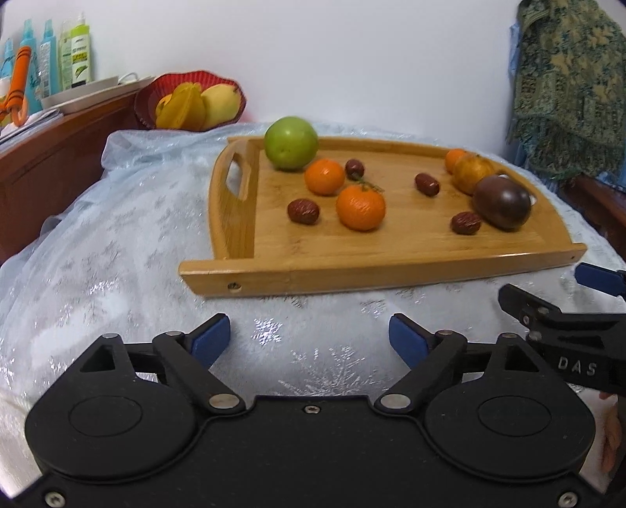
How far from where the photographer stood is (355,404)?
61 millimetres

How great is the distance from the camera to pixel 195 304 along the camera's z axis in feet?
0.57

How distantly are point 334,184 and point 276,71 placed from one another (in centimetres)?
48.0

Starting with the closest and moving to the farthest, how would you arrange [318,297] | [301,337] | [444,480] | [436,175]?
[444,480] → [301,337] → [318,297] → [436,175]

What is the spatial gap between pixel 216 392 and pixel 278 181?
25.3 centimetres

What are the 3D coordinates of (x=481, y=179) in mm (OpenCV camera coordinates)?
(174, -68, 259)

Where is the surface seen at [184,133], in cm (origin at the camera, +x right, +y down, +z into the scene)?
(-19.0, -16.8, 38.4)

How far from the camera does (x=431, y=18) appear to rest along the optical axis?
1.624 ft

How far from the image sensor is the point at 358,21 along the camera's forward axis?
51.2 cm

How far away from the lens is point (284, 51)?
0.55 meters

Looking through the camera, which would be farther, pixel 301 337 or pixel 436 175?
pixel 436 175

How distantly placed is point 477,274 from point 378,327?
0.310 ft

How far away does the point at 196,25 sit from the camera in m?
0.49

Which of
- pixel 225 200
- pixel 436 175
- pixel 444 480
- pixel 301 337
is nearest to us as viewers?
pixel 444 480

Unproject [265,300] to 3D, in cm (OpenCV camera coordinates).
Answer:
(-2.9, 3.4, 17.9)

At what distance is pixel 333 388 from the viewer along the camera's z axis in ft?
0.46

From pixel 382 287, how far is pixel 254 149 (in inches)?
9.55

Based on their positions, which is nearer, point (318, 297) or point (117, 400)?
point (117, 400)

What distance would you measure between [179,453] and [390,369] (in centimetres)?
13.3

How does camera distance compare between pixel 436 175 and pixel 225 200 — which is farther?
pixel 436 175

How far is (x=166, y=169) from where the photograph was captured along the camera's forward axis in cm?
33.4

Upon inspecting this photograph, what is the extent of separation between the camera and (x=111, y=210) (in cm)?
26.3

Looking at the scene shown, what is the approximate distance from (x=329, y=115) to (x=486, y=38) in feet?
1.62
